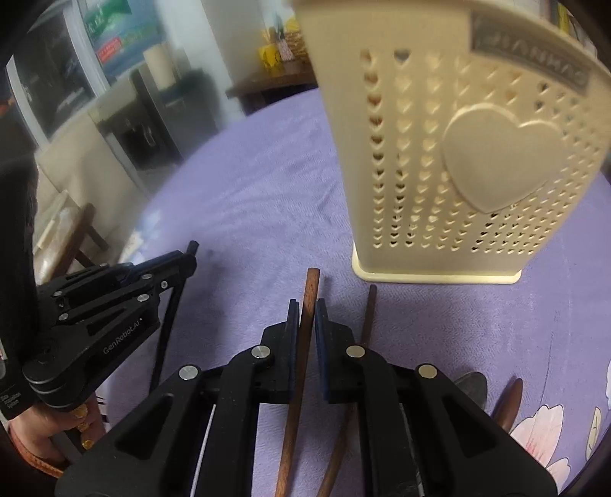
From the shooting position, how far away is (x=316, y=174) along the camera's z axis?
0.225 metres

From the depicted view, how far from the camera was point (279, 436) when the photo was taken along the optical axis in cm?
10.5

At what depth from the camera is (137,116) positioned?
575mm

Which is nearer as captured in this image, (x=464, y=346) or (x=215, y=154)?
(x=464, y=346)

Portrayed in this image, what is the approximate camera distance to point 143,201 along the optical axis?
910mm

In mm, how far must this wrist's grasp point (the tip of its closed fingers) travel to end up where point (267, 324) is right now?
37

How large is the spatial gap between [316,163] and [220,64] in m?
0.773

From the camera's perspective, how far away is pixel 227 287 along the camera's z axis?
17.4 centimetres

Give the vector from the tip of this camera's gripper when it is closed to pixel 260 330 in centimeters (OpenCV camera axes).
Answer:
(-3.2, 2.0, 1.9)

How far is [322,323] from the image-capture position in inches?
3.88

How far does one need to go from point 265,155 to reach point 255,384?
0.855ft

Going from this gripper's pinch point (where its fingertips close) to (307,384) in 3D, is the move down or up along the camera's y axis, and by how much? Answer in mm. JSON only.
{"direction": "down", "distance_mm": 44}

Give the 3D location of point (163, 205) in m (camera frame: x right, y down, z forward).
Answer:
(-0.191, -0.055, 0.270)

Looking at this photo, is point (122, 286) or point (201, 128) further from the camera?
point (201, 128)

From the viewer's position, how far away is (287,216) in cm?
20.1

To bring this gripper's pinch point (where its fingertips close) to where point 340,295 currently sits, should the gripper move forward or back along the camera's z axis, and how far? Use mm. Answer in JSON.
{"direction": "forward", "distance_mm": 22}

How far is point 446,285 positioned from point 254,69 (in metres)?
1.059

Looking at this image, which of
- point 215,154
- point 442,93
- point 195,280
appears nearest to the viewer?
point 442,93

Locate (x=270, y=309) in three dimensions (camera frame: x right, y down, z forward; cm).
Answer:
(-2.5, 4.3, 15.6)

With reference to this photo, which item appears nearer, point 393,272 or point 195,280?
point 393,272

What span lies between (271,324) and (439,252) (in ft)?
0.371

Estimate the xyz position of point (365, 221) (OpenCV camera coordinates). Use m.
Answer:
(0.028, -0.012, 0.108)

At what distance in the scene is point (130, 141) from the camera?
0.690 metres

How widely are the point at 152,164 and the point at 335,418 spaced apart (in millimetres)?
1061

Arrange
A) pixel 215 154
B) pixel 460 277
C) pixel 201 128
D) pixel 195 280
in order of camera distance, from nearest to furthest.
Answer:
pixel 460 277 < pixel 195 280 < pixel 215 154 < pixel 201 128

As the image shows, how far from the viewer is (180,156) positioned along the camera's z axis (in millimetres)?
747

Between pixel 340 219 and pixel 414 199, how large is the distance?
102 millimetres
